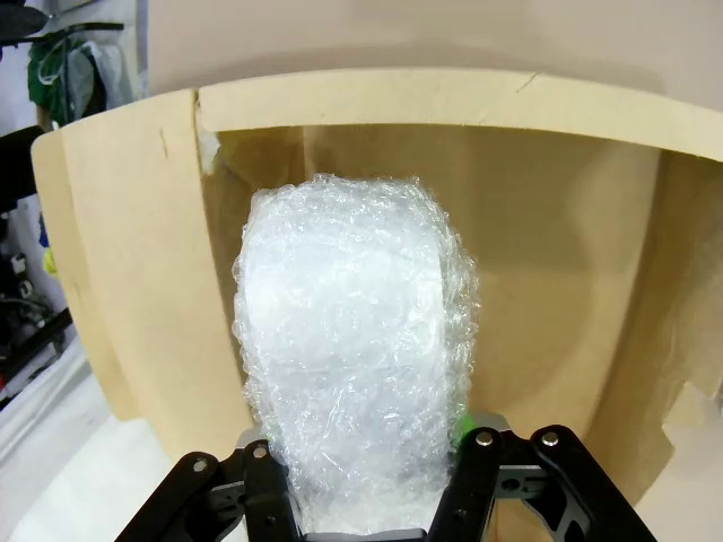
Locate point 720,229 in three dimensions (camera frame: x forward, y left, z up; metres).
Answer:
(0.112, -0.133, 0.018)

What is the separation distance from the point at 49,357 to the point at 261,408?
7.218 feet

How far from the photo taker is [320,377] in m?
0.10

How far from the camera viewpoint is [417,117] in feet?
0.31

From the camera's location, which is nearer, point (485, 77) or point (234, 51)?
point (485, 77)

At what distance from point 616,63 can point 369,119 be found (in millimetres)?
137

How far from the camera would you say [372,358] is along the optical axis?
9.3 centimetres

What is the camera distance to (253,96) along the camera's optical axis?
0.10 metres

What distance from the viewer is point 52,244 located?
0.721 ft

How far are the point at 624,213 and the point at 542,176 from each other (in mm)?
47

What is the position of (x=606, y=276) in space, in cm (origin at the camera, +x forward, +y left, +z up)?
(18.9, -12.5, 0.1)

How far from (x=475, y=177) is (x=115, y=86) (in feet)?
4.31

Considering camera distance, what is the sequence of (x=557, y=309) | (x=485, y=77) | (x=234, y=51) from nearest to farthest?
1. (x=485, y=77)
2. (x=234, y=51)
3. (x=557, y=309)

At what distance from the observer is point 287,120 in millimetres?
103

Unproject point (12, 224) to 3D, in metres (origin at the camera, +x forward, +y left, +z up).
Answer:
(1.557, 1.844, 0.286)

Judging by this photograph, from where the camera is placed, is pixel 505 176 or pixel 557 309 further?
pixel 557 309

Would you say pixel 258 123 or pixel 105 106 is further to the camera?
pixel 105 106

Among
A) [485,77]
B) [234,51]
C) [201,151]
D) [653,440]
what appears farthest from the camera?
[234,51]

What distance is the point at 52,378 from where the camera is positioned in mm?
1229

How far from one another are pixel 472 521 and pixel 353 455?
37mm

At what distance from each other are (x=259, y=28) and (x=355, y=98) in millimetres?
121

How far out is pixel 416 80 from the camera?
92mm

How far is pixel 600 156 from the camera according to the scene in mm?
164
